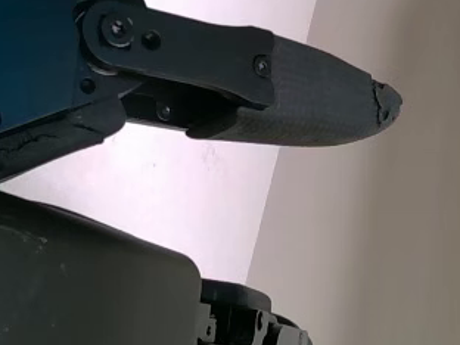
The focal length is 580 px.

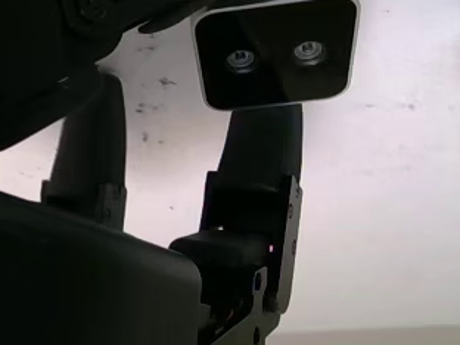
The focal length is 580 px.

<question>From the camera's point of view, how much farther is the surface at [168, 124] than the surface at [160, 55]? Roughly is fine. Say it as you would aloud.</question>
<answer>five centimetres</answer>
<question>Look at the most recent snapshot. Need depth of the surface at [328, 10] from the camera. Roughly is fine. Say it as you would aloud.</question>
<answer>thirteen centimetres</answer>
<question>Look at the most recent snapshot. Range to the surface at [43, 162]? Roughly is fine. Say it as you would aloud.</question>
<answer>twenty-five centimetres</answer>
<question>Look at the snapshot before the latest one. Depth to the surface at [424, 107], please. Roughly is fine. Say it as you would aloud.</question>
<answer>eighty centimetres</answer>
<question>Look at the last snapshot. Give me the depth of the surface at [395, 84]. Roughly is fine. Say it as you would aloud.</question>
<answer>twenty-two centimetres</answer>
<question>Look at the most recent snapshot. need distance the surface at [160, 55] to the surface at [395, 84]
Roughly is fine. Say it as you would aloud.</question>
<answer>nine centimetres</answer>
